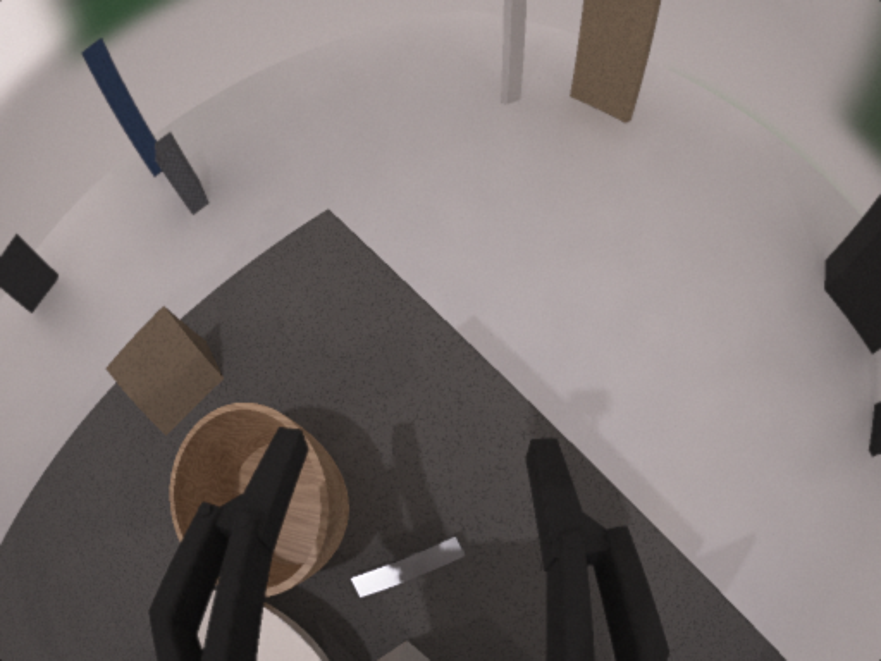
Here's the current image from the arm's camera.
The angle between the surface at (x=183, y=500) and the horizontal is 87°.
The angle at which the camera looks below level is 61°.
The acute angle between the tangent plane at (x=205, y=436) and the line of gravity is 4°.
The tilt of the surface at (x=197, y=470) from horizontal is 86°.
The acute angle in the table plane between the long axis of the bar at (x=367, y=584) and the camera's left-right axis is 26°.
